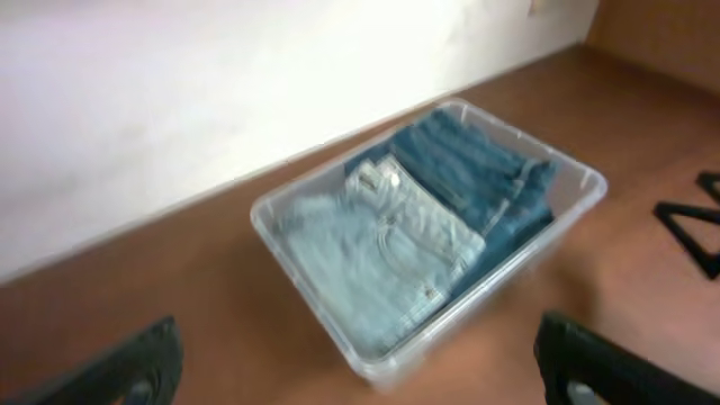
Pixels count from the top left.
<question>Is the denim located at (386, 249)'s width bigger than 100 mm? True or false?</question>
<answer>True.</answer>
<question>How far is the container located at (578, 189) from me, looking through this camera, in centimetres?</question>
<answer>47.6</answer>
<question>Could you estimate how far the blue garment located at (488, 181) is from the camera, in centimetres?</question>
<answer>48.4</answer>
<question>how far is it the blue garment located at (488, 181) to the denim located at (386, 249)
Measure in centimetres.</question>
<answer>16.9</answer>
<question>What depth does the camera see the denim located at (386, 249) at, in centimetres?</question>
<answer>43.7</answer>
